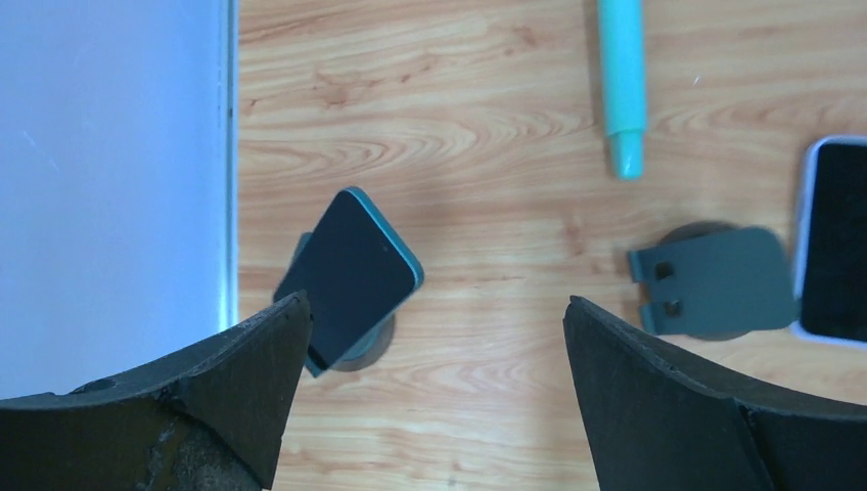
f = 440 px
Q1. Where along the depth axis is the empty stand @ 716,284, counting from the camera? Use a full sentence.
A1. The empty stand @ 716,284 lies at roughly 30.4 cm from the camera.

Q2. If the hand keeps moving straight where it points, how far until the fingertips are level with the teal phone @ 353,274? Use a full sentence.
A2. Counting only the direction the gripper points, the teal phone @ 353,274 is ahead of the jaw tips by 7.5 cm.

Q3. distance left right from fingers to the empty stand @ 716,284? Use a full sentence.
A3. The sideways correction needed to align the end effector with the empty stand @ 716,284 is 19.2 cm right.

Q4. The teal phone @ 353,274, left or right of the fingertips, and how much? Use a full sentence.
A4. The left-right offset of the teal phone @ 353,274 with respect to the end effector is 5.2 cm left.

